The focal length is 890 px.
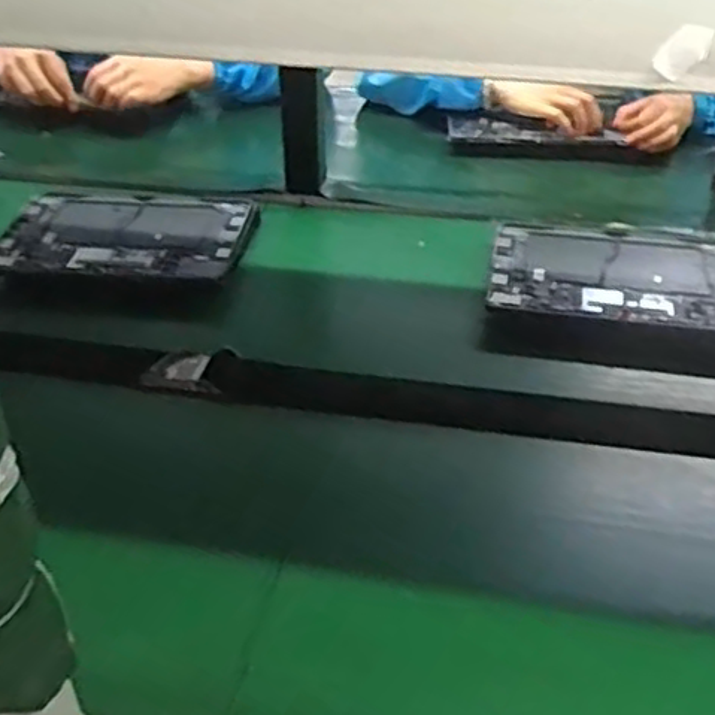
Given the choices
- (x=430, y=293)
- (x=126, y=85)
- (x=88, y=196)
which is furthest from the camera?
(x=126, y=85)

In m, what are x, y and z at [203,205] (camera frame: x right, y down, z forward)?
(-0.174, -0.172, 0.993)

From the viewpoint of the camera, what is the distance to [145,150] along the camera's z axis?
126.9cm

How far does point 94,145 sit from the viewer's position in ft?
4.088

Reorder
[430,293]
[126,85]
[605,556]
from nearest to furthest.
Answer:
1. [605,556]
2. [430,293]
3. [126,85]

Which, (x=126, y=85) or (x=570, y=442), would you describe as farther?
(x=126, y=85)

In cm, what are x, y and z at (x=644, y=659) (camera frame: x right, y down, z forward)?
(19.2, 20.0, 61.4)

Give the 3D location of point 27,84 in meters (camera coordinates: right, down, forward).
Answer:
(-0.435, -0.360, 1.148)

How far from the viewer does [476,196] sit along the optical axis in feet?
3.582

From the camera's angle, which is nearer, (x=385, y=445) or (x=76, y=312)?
(x=385, y=445)

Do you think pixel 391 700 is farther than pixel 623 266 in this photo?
No

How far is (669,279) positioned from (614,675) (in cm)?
41.6

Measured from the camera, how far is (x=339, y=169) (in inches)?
53.89

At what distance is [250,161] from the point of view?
4.456 feet

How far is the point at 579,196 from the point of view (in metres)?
1.132

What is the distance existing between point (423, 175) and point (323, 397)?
0.445m

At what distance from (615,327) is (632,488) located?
161 millimetres

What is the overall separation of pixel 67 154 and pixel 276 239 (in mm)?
436

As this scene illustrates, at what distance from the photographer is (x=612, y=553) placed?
740 millimetres

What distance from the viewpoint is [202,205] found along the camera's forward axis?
992 millimetres

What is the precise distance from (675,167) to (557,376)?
493 millimetres

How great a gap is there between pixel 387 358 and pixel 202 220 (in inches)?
10.39

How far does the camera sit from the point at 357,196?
1.033 metres
